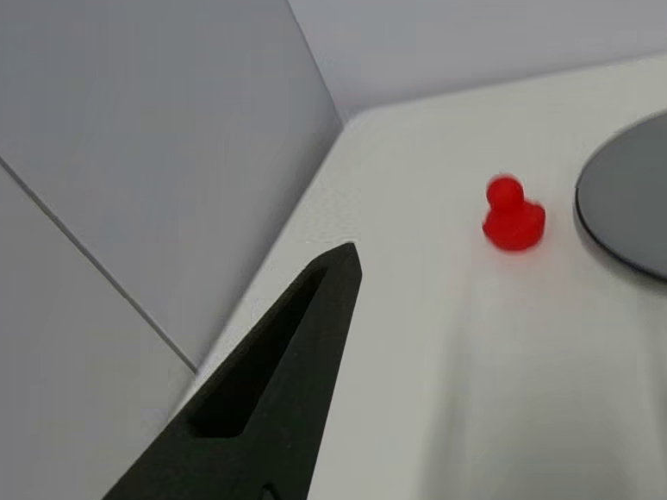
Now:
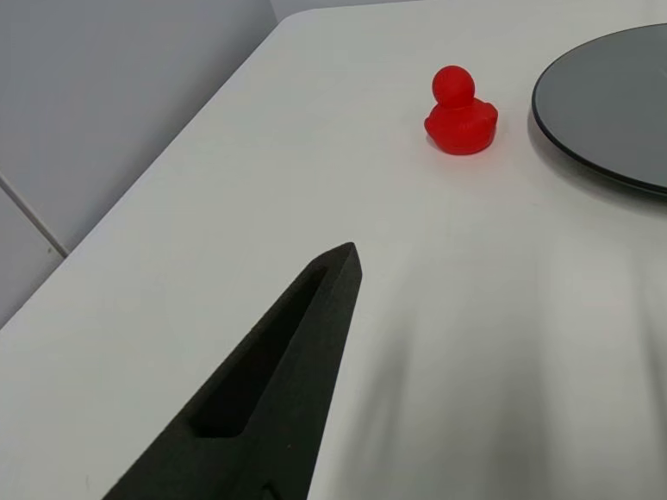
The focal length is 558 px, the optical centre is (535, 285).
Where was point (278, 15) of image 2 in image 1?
[343, 119]
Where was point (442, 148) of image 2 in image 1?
[497, 246]
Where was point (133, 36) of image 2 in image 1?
[233, 170]
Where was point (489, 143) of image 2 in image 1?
[538, 240]
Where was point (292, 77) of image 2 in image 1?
[362, 181]
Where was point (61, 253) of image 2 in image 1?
[192, 369]
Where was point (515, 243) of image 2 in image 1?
[568, 341]
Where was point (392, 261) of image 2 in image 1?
[463, 364]
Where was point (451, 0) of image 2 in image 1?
[495, 88]
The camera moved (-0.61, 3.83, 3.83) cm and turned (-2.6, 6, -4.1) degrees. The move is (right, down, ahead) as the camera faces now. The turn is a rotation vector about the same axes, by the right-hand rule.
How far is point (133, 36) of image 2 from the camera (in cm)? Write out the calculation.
Same point in image 1: (233, 170)
Lens distortion: small
Corrected for the turn = (233, 170) rotated by (2.6, -6, 4.1) degrees = (159, 110)
Shift in y = 110 − 36 = 74 px
Pixels from centre = 110 − 285 = -175 px
Depth = (focal length × move down − pixels from centre × move ahead) / shift = (558 × 3.83 − (-175) × 3.83) / 74 = (2137.14 − (-670.25)) / 74 = 2807.39 / 74 = 37.9 cm
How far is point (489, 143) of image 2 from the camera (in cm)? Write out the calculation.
Same point in image 1: (538, 240)
Lens distortion: small
Corrected for the turn = (538, 240) rotated by (2.6, -6, 4.1) degrees = (483, 212)
Shift in y = 212 − 143 = 69 px
Pixels from centre = 212 − 285 = -73 px
Depth = (focal length × move down − pixels from centre × move ahead) / shift = (558 × 3.83 − (-73) × 3.83) / 69 = (2137.14 − (-279.59)) / 69 = 2416.73 / 69 = 35.0 cm
